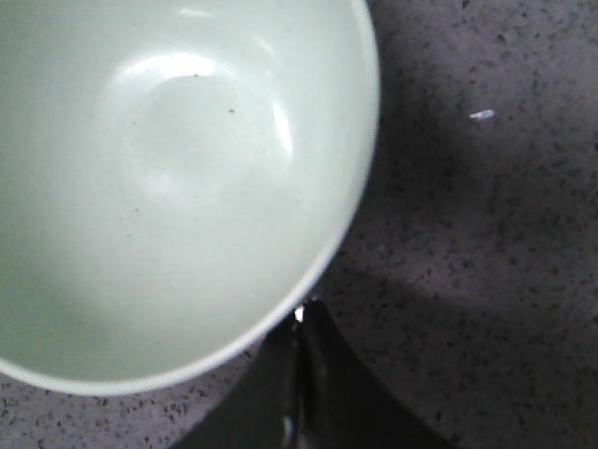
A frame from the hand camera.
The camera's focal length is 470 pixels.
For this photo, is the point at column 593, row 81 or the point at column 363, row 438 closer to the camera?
Looks like the point at column 363, row 438.
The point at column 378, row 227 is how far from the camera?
It's about 15.2 cm away.
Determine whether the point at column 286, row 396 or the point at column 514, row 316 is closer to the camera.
Should be the point at column 286, row 396.
